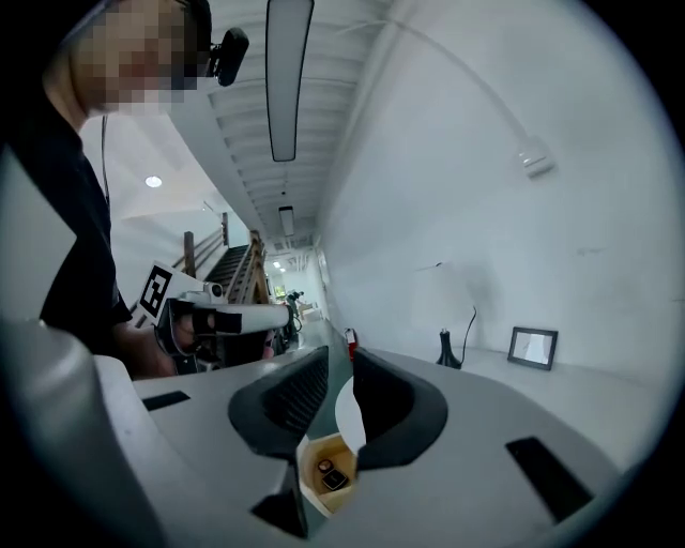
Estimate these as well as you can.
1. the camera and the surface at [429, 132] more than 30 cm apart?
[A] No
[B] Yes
[B]
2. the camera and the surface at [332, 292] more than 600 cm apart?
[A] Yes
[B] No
[B]
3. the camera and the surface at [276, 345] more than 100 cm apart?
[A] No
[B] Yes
[B]
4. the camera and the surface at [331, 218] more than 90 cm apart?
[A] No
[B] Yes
[B]
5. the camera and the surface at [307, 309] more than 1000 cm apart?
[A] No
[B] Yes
[A]
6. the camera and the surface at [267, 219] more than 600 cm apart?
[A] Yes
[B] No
[B]
